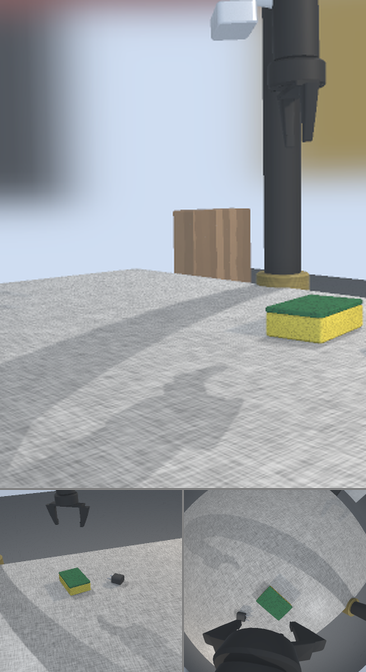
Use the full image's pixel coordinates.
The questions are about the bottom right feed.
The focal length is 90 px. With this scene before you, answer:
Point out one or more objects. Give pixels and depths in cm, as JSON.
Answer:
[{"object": "charger", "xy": [242, 616], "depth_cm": 30.6}, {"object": "sponge", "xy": [274, 603], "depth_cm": 29.8}]

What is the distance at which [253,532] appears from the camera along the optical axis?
319mm

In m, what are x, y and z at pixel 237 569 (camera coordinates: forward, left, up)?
(0.324, 0.139, 0.041)

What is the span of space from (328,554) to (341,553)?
7.5cm

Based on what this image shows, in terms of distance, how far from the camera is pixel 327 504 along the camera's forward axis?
1.030 feet

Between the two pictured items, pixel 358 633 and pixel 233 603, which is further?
pixel 358 633

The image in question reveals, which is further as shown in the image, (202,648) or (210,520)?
(202,648)

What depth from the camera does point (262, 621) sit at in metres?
0.33

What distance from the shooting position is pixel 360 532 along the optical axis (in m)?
0.32

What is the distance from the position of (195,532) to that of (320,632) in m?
1.58

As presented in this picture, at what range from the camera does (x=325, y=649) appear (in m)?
1.04

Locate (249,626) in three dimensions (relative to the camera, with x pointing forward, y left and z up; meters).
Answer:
(0.334, 0.100, -0.181)

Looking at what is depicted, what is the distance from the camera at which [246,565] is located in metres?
0.32

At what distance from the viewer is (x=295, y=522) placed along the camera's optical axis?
1.045ft

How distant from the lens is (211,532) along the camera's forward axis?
31.5 cm

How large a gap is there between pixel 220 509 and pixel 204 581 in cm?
36.5

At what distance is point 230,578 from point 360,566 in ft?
1.99
